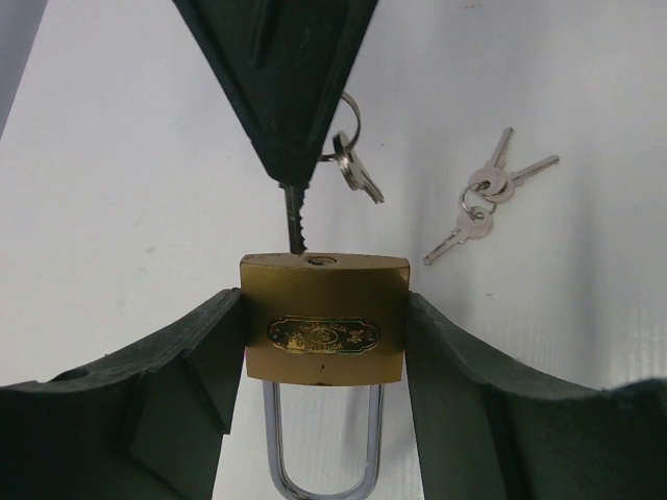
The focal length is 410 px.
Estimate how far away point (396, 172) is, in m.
0.25
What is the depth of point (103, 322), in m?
0.31
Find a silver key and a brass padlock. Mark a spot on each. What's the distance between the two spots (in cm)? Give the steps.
Silver key: at (350, 166), depth ~ 13.0 cm
Brass padlock: at (325, 313), depth ~ 13.4 cm
Offset across the image ~ 4.8 cm
Depth offset = 13.4 - 13.0 = 0.4 cm
Total distance = sqrt(offset across the image**2 + depth offset**2) = sqrt(4.8**2 + 0.4**2) = 4.8 cm
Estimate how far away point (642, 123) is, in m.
0.20
